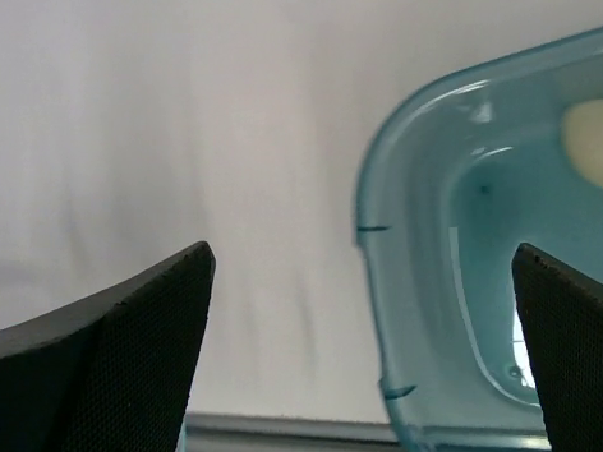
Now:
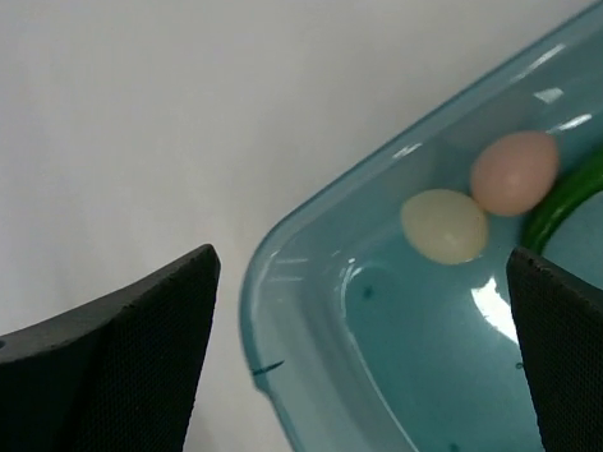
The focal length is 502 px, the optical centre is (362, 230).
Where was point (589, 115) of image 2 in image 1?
out of view
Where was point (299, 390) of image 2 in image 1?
[391, 261]
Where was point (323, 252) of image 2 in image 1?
[461, 130]
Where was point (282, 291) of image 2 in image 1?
[409, 156]
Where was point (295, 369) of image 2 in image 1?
[394, 240]
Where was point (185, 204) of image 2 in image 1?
[314, 33]
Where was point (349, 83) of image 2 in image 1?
out of view
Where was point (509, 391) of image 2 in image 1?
hidden
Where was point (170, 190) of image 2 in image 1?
[302, 13]
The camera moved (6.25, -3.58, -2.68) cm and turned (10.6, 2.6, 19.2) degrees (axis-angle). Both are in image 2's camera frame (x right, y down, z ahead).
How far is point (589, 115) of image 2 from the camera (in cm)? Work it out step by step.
In image 1: out of view, so can't triangulate
Estimated depth ≈ 31.9 cm
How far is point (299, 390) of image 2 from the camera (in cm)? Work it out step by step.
In image 1: (391, 261)
Lens distortion: small
With the camera's turn undone = (391, 261) rotated by (-10.6, -2.6, -19.2) degrees = (394, 347)
Shift in x = 394 − 299 = 95 px
Pixels from centre = 394 − 362 = 32 px
Depth = (focal length × move right − pixels from centre × move ahead) ÷ shift = (502 × 6.25 − 32 × (-2.68)) ÷ 95 = (3137.5 − (-85.76)) ÷ 95 = 3223.26 ÷ 95 = 33.9 cm
